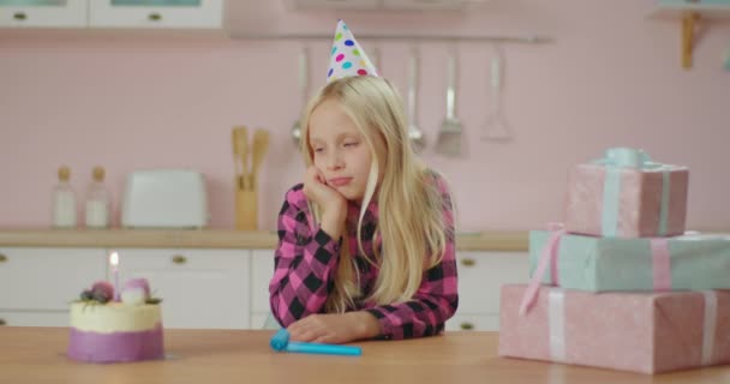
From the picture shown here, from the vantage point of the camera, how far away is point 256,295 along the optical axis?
2.88 meters

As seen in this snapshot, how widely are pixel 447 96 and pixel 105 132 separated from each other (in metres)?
1.13

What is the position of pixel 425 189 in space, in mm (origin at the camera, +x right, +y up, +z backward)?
(100, 5, -1684)

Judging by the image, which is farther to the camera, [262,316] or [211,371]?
[262,316]

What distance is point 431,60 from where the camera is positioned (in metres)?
3.33

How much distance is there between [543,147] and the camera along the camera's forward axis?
11.0ft

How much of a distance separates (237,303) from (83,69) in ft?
3.41

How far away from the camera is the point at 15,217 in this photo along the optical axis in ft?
11.0

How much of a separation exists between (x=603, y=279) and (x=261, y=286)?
73.0 inches

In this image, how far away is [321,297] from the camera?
160 cm

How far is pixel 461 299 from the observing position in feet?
9.31

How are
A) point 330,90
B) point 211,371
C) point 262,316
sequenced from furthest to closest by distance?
point 262,316 > point 330,90 > point 211,371

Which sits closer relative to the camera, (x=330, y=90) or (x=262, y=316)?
(x=330, y=90)

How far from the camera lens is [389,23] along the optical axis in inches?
131

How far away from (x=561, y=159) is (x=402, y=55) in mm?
616

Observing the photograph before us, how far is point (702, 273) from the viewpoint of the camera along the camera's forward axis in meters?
1.14

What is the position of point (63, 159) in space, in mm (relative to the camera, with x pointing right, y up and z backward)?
(-996, 109, -3373)

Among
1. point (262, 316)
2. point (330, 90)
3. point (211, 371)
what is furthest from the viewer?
point (262, 316)

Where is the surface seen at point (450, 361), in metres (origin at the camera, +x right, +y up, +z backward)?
(0.10, -0.20, -1.18)

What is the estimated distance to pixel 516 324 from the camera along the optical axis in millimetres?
1175

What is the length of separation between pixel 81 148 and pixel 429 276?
206cm

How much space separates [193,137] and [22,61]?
624 mm
